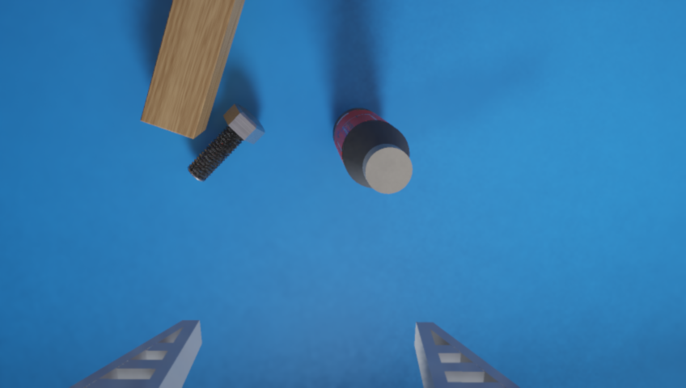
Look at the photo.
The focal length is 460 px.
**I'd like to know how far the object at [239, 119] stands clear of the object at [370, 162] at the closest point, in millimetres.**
62 millimetres

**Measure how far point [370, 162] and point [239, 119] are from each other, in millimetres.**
152 millimetres

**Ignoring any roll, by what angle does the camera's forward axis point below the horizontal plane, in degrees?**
73 degrees

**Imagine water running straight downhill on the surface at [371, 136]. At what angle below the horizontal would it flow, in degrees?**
69 degrees

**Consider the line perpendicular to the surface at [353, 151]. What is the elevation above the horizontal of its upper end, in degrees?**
21 degrees

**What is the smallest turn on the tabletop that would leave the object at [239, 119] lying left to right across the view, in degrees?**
44 degrees

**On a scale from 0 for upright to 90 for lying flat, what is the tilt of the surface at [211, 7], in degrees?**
90 degrees

